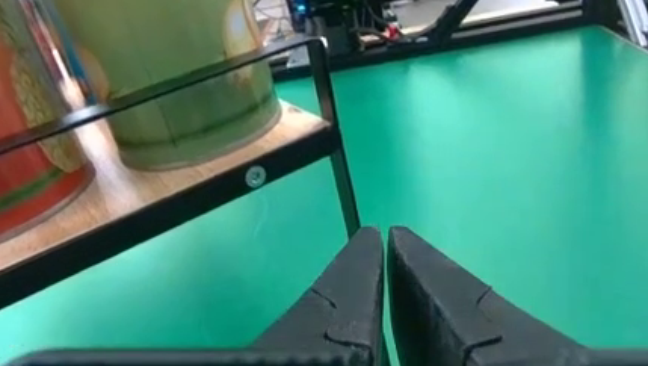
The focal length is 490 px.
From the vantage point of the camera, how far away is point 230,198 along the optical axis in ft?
0.557

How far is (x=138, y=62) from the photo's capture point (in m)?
0.156

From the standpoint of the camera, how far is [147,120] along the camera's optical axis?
16.9 centimetres

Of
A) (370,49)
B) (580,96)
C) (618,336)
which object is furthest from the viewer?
(370,49)

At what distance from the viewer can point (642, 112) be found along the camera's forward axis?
17.04 inches

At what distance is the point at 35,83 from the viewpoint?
160mm

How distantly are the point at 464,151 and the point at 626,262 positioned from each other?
17.8 centimetres

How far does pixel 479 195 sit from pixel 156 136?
27.6 cm

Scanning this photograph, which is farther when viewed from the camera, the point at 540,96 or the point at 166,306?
the point at 540,96

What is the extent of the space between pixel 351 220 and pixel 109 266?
29.1cm

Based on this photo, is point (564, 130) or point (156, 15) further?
point (564, 130)

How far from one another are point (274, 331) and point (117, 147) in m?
0.148

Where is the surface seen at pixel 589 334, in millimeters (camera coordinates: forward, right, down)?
(255, 140, 80)

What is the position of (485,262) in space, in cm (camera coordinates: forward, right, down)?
(31.6, 10.5, 5.1)

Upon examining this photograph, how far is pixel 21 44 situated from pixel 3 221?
0.185ft

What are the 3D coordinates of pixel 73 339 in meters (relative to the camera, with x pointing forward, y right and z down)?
(0.341, -0.170, 0.106)

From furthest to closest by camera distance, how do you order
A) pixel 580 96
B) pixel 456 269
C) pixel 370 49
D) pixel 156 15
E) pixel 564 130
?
1. pixel 370 49
2. pixel 580 96
3. pixel 564 130
4. pixel 156 15
5. pixel 456 269

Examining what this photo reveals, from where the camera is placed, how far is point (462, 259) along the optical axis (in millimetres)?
324

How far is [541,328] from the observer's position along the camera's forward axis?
0.206 feet

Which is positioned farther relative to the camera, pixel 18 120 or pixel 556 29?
pixel 556 29

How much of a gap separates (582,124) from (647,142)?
0.060 metres

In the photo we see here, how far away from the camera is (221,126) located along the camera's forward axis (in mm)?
173

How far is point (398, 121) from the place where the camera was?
0.524 meters
